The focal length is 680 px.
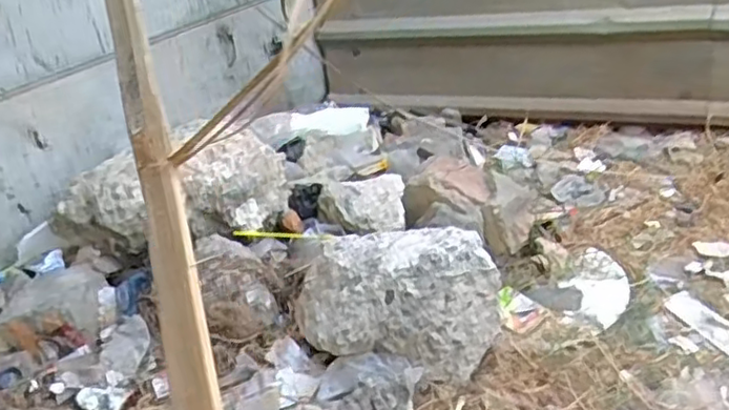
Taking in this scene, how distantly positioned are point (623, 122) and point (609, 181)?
0.28 metres

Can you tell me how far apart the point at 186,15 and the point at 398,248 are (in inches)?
39.38

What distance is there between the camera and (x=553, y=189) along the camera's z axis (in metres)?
1.61

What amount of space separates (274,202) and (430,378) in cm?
50.5

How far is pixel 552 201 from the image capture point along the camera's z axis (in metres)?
1.56

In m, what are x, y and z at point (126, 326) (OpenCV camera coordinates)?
(-0.457, 0.233, 1.315)

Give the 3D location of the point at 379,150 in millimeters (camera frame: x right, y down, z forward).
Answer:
(39, -138, 1744)

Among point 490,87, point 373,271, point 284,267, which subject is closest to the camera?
point 373,271

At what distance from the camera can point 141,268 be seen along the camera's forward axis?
137.4 cm

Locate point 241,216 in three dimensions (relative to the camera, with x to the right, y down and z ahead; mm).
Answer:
(-246, 22, 1363)

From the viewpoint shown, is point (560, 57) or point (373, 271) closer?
point (373, 271)

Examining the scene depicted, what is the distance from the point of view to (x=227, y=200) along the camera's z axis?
1358 millimetres

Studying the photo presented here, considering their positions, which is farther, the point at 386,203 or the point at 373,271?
the point at 386,203

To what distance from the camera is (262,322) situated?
4.060 feet

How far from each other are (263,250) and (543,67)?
99.4cm

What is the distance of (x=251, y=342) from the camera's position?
120.8 cm

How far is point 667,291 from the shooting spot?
1.29 m

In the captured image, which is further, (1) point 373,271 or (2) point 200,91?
(2) point 200,91

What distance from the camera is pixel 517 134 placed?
1.90 m

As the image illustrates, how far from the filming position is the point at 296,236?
140.2cm

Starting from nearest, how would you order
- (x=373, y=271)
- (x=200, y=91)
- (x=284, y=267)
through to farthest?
(x=373, y=271) < (x=284, y=267) < (x=200, y=91)

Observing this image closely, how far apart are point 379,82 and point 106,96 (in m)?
0.88

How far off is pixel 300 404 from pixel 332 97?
1327 mm
